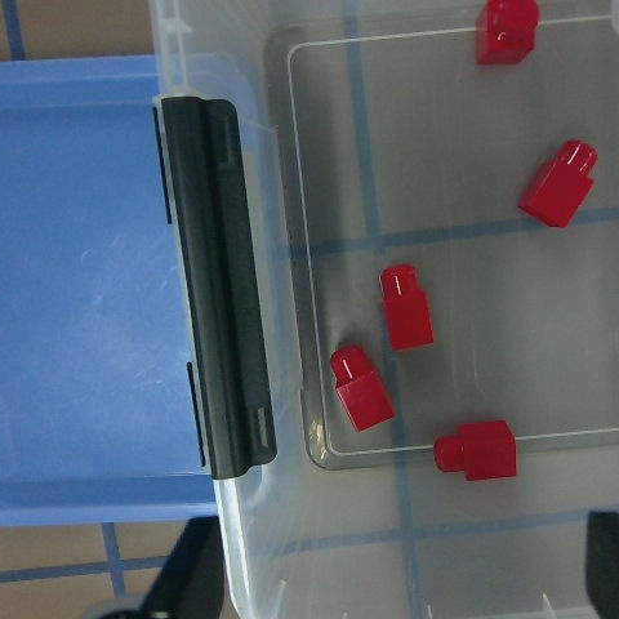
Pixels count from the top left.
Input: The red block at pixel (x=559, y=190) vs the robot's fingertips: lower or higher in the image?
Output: Higher.
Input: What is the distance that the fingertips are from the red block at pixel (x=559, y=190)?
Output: About 30.4 cm.
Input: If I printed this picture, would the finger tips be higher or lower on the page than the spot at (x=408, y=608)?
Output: Higher.
